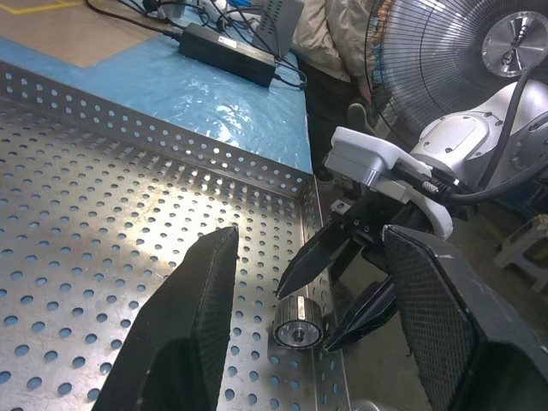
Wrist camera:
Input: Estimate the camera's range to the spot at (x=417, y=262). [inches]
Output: 3.3 inches
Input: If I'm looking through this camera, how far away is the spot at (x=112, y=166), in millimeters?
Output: 327 millimeters
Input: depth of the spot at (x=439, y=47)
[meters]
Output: 0.653 meters
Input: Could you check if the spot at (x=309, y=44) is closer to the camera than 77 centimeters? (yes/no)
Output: no
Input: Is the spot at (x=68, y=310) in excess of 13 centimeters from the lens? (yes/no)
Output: yes
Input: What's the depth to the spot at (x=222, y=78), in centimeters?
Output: 66.1 centimeters
